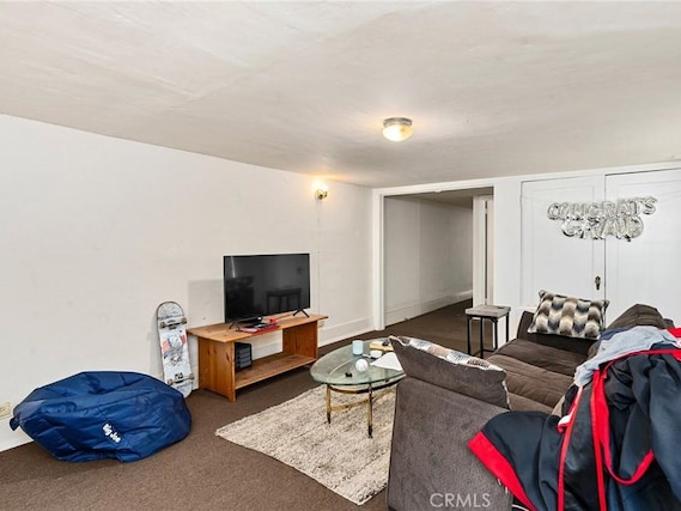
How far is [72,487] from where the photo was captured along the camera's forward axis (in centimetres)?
230

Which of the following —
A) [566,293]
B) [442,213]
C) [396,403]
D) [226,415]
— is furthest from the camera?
[442,213]

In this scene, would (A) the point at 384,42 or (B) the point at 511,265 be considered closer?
(A) the point at 384,42

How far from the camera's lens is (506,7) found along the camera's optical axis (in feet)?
4.50

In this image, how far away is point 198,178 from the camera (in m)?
3.80

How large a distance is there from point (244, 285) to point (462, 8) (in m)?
2.92

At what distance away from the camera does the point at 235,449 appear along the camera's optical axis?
8.74 ft

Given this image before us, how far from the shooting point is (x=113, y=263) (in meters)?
3.24

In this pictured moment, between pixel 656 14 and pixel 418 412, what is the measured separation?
1.86 m

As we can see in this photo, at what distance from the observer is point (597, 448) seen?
1192mm

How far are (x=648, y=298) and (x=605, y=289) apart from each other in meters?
0.39

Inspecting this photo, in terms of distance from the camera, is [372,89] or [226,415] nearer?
[372,89]

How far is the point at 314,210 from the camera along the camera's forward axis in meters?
5.06

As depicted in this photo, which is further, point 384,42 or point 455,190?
point 455,190

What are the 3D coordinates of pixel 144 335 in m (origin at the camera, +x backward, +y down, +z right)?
(-3.43, 0.69, -1.68)

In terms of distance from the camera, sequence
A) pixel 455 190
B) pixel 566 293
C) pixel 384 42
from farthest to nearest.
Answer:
pixel 455 190 > pixel 566 293 > pixel 384 42

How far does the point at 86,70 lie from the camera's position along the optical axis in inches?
76.9

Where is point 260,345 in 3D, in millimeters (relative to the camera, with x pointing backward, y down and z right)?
(-4390, 999, -887)

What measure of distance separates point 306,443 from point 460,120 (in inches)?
96.4

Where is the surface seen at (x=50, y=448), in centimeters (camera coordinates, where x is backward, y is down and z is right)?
(-253, 121, -182)

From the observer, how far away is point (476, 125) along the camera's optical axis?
274cm

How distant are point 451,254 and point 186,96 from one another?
693cm

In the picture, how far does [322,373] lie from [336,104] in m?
1.84
